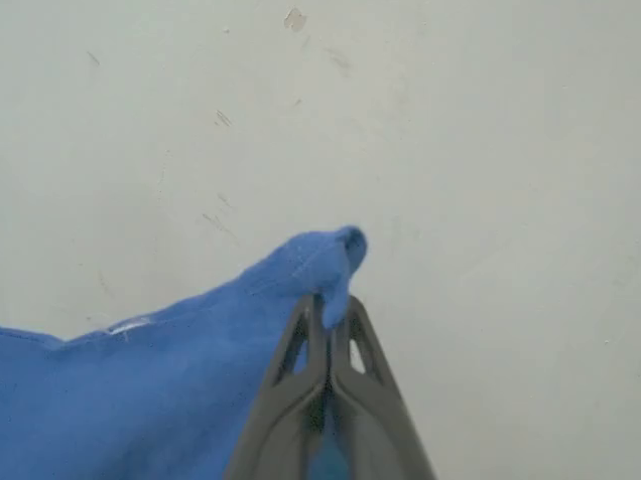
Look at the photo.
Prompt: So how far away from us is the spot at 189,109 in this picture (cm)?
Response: 44.8 centimetres or so.

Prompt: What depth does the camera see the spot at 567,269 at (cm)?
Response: Approximately 40.3 centimetres.

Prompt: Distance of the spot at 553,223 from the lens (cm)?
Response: 39.7 centimetres or so.

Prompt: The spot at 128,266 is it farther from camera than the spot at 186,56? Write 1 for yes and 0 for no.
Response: 1

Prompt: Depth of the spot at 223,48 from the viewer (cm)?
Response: 42.7 centimetres or so.

